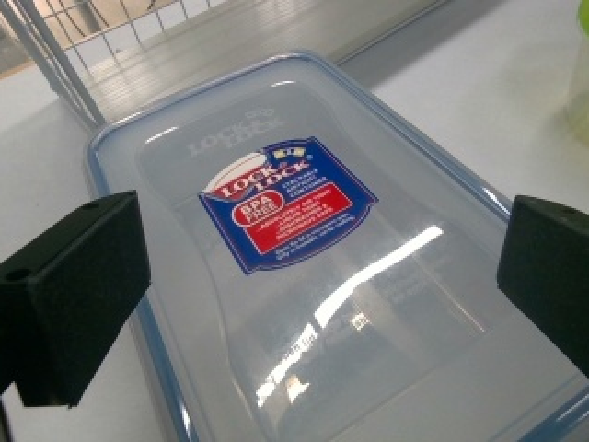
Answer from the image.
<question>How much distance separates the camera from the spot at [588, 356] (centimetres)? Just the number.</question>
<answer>7.3</answer>
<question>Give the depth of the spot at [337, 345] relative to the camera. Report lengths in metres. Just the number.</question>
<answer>0.175</answer>
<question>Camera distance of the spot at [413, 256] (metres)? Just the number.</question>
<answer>0.199</answer>
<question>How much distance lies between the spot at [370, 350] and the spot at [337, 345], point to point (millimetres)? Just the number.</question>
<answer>14</answer>
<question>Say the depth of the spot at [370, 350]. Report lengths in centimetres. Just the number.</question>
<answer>17.2</answer>
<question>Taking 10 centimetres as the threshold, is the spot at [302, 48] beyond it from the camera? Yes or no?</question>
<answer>Yes.</answer>
